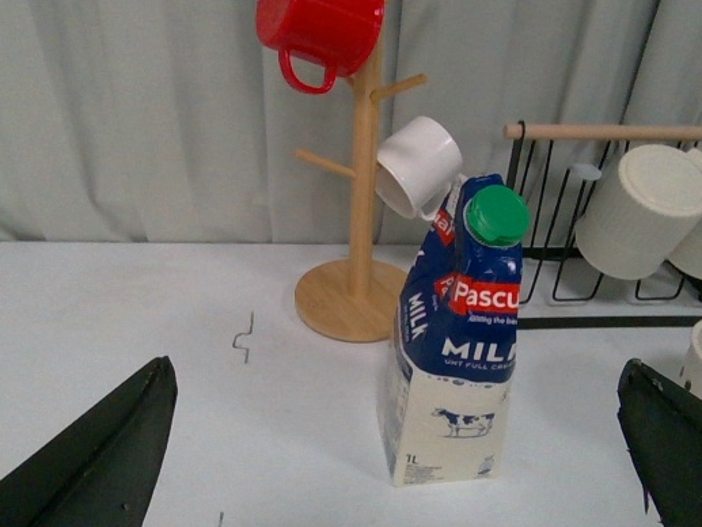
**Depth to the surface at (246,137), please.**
537 mm, roughly.

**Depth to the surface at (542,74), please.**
516 mm, roughly.

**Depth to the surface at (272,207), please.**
590 mm, roughly.

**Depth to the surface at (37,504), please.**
64 mm, roughly.

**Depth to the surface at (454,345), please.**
290 mm, roughly.

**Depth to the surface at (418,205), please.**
482 mm, roughly.

